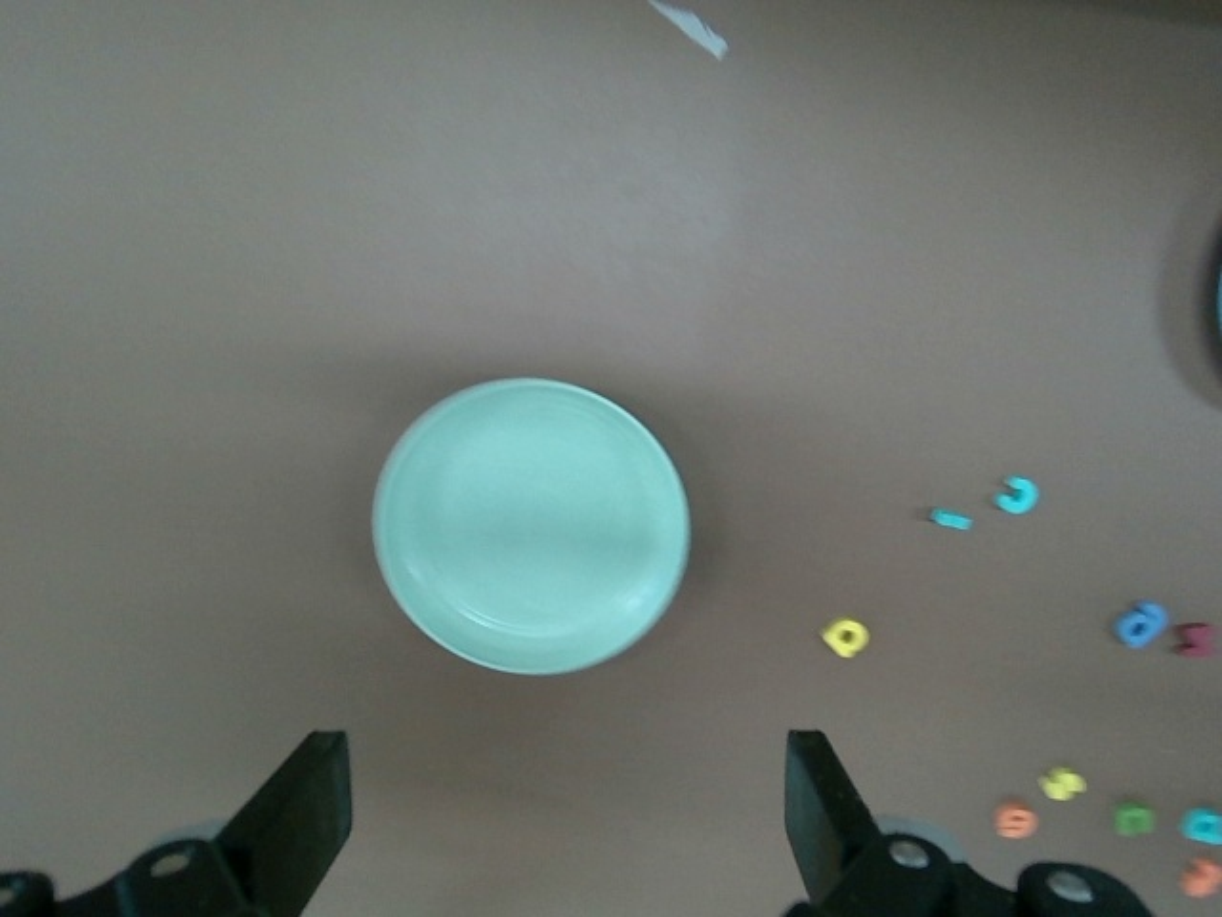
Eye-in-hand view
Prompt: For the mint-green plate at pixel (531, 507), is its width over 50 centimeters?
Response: No

